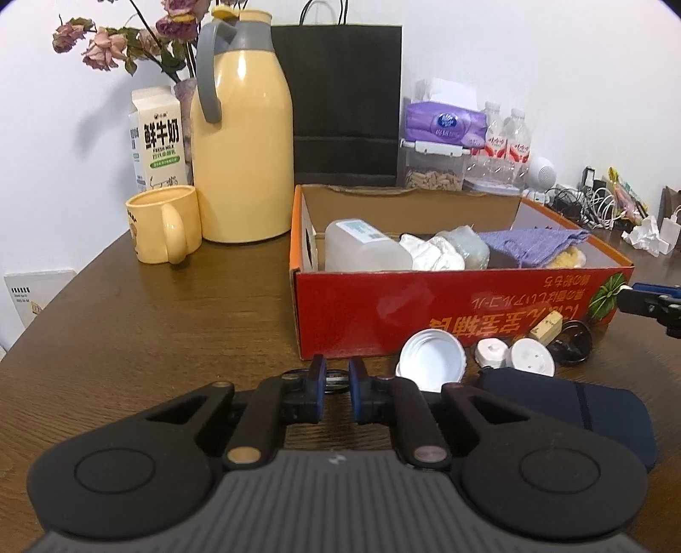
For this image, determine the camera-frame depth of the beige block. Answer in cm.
21.3

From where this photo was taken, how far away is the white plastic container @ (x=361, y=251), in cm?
22.9

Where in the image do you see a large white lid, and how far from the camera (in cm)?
(x=432, y=360), 18.8 cm

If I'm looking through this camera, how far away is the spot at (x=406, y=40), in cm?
48.0

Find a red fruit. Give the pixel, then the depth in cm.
can't see any red fruit

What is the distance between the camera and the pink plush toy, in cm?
can't see any pink plush toy

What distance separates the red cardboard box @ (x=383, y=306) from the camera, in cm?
19.8

